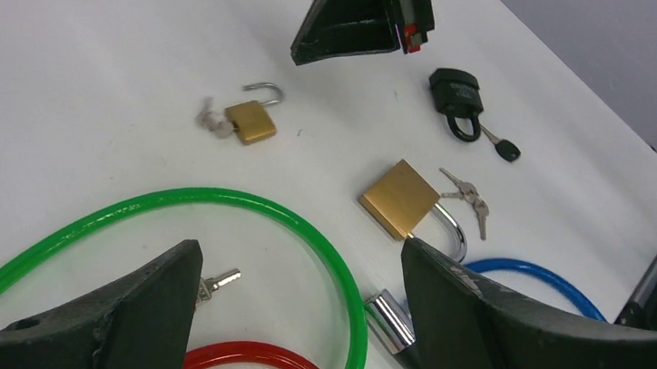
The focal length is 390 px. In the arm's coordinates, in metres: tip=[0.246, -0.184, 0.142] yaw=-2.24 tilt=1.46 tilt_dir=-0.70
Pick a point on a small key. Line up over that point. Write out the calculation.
Small key: at (508, 150)
Spot straight below the gripper: (246, 331)
Error right in the image ≈ 0.277 m
Error up in the image ≈ 0.215 m
Image right, in the arm's axes = (cos(yaw), sin(yaw)) = (cos(-2.24), sin(-2.24)) = (-0.620, -0.784)
Image up, in the arm's axes = (-sin(yaw), cos(yaw)) = (0.784, -0.620)
Move = error right × image right + error up × image up = 0.277 × (-0.620, -0.784) + 0.215 × (0.784, -0.620) = (-0.003, -0.350) m
Goal = tip + move = (0.246, -0.184) + (-0.003, -0.350) = (0.243, -0.534) m
Distance to move = √((-0.003)² + (-0.350)²) = 0.350 m
Lined up to begin with (within 0.02 m)? 0.350 ≥ 0.02, so no
